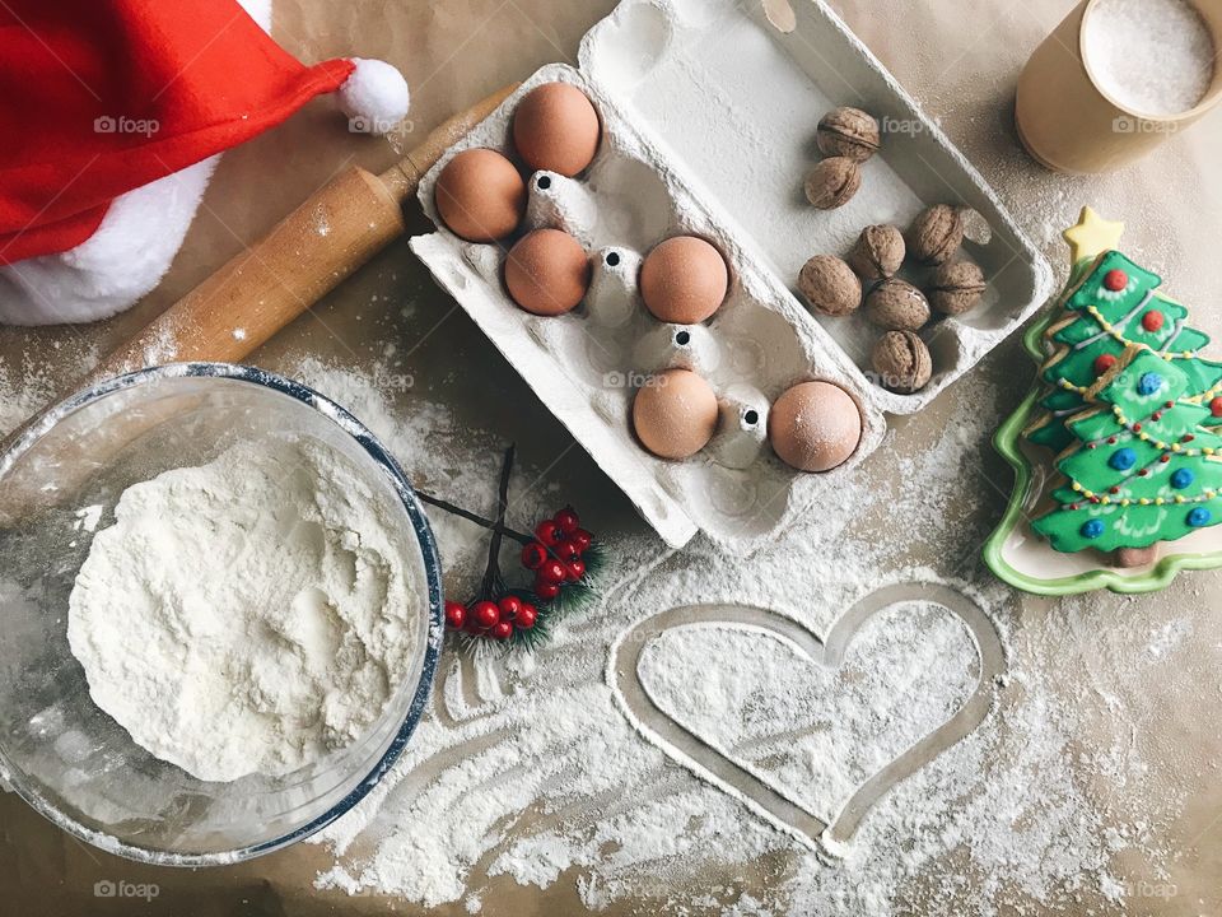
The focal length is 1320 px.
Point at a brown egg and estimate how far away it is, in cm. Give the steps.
Pixel: (815, 427)
Endpoints: (768, 436), (861, 417)
Size in pixels = √((861 - 768)² + (436 - 417)²) = 95 px
Actual size ≈ 4.5 cm
Depth = focal length × actual size / size in pixels = 1320 × 4.5 / 95 = 62.5 cm
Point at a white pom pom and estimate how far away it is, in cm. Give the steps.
Pixel: (374, 97)
Endpoints: (371, 60), (378, 133)
Size in pixels = √((378 - 371)² + (133 - 60)²) = 73 px
Actual size ≈ 3.7 cm
Depth = focal length × actual size / size in pixels = 1320 × 3.7 / 73 = 66.9 cm
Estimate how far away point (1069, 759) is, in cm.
69.9
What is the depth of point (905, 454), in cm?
69.7
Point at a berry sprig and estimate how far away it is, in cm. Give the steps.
Pixel: (542, 558)
Endpoints: (474, 650), (570, 507)
Size in pixels = √((570 - 474)² + (650 - 507)²) = 172 px
Actual size ≈ 8.6 cm
Depth = focal length × actual size / size in pixels = 1320 × 8.6 / 172 = 66.0 cm
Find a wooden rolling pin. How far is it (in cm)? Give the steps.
Pixel: (293, 260)
Endpoints: (79, 386), (514, 88)
Size in pixels = √((514 - 79)² + (386 - 88)²) = 527 px
Actual size ≈ 26.2 cm
Depth = focal length × actual size / size in pixels = 1320 × 26.2 / 527 = 65.6 cm
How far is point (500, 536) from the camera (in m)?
0.680
